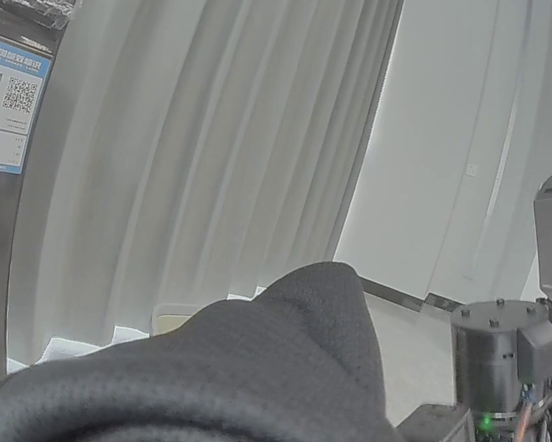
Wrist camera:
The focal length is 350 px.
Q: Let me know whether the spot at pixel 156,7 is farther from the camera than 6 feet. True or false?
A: false
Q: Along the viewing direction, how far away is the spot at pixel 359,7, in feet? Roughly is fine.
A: 5 feet, roughly.
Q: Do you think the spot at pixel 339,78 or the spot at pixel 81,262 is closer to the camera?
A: The spot at pixel 81,262, it seems.
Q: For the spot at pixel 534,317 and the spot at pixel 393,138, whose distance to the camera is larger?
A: The spot at pixel 393,138 sits farther back.
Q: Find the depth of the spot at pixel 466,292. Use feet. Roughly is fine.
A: It's 7 feet away.
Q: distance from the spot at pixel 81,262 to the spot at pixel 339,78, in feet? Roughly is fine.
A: It comes to 5 feet.
